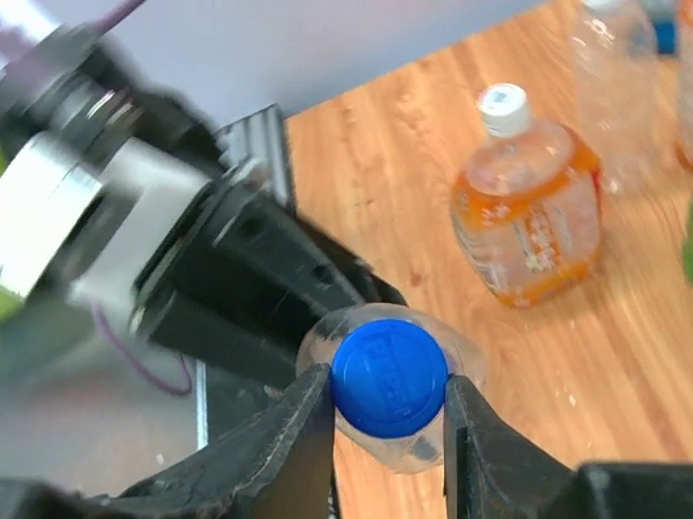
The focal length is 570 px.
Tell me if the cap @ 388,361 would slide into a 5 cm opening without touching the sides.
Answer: yes
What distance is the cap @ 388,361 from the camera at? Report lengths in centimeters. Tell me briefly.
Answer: The cap @ 388,361 sits 13.4 cm from the camera.
